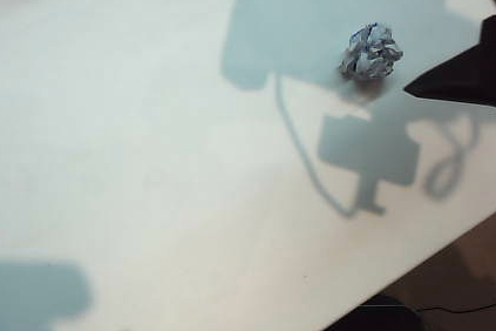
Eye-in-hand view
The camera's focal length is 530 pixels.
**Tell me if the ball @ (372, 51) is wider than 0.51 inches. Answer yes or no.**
Yes.

